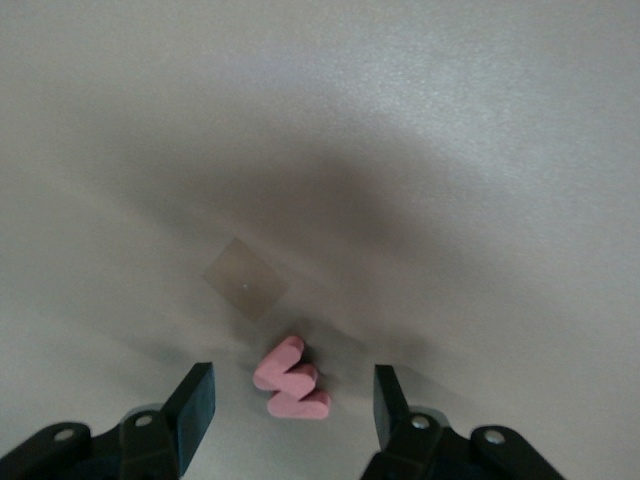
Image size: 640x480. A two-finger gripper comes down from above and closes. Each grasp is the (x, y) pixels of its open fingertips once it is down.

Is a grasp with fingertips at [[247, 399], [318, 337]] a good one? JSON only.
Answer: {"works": true}

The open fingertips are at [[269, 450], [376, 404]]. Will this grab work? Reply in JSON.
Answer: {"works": false, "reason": "slips"}

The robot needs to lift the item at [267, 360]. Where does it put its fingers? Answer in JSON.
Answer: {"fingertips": [[242, 396], [340, 361]]}

